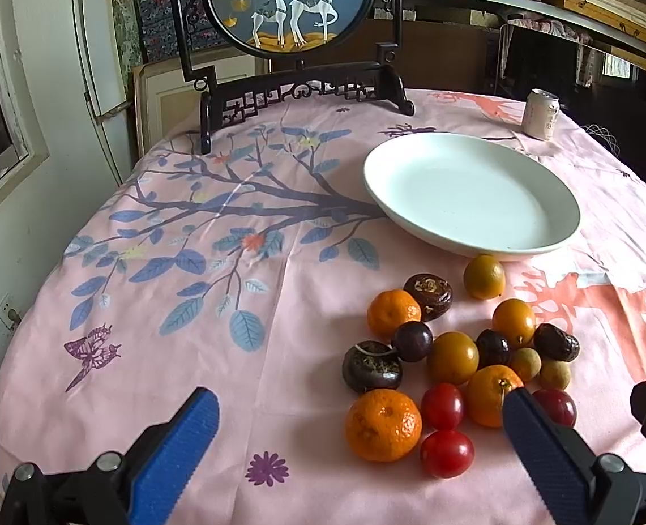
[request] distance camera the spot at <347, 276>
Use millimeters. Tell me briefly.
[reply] From the viewpoint of this photo, the spot at <347, 276> is 305 millimeters away.
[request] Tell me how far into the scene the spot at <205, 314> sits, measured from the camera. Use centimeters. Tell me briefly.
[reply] In camera coordinates, the spot at <205, 314> has a depth of 28.4 centimeters.
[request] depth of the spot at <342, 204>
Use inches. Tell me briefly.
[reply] The estimated depth of the spot at <342, 204> from the camera is 15.2 inches.
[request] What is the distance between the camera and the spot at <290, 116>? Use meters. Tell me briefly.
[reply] Looking through the camera, the spot at <290, 116> is about 0.609 meters away.
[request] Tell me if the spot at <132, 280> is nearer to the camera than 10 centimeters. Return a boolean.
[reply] False
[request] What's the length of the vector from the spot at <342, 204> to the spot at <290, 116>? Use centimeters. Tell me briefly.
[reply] The spot at <290, 116> lies at a distance from the spot at <342, 204> of about 31.7 centimeters.
